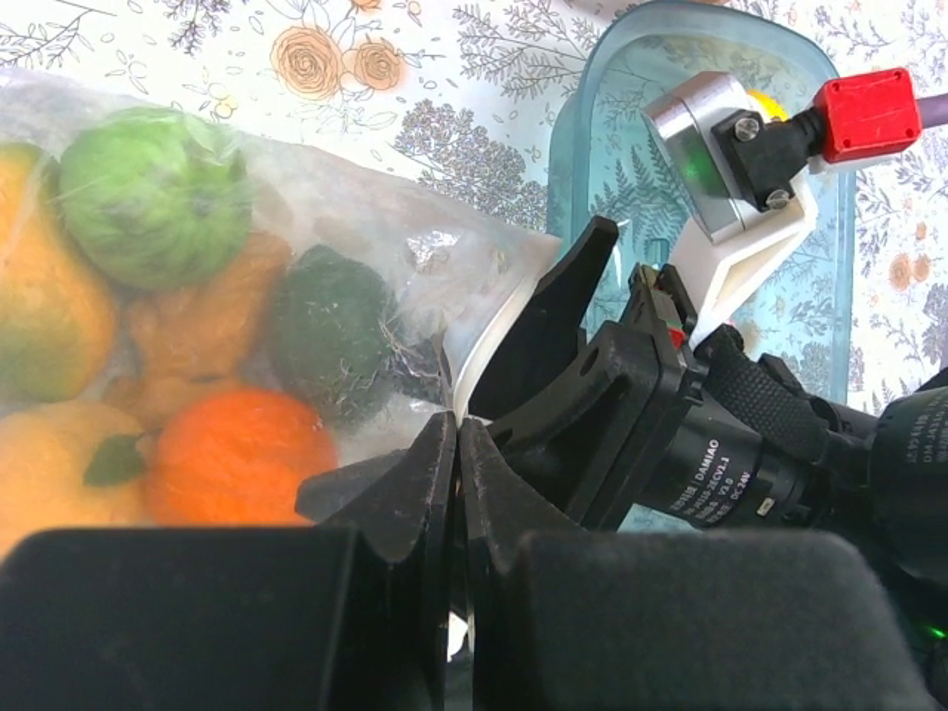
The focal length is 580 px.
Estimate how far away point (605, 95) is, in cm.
40.9
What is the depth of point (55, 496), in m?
0.227
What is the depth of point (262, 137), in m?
0.312
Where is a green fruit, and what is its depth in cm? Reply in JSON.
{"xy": [153, 181], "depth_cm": 26.7}
